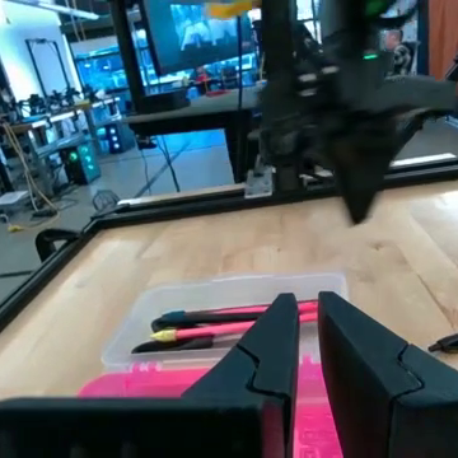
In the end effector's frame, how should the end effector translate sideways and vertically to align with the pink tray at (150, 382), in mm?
99 left, then 161 down
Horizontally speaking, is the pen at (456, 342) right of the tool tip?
Yes
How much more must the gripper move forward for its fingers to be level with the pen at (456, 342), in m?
0.20
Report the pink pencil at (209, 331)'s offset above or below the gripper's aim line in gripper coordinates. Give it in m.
0.16 down
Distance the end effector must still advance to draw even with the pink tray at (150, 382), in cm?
16
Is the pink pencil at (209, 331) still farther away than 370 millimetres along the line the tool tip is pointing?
No
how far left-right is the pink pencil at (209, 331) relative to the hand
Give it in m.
0.06 left
